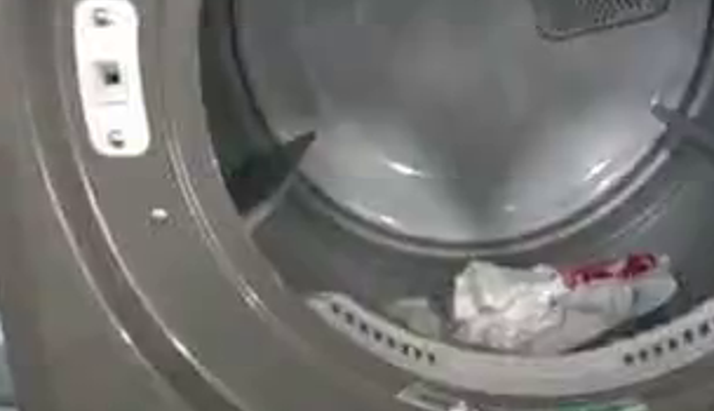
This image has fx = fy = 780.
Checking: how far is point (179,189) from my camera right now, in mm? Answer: 43mm
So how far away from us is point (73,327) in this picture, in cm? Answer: 4.4cm
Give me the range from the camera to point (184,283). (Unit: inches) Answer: 1.7in
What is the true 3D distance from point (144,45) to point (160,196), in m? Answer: 0.008m
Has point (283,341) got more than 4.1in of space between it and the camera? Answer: no
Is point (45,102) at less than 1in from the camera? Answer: no
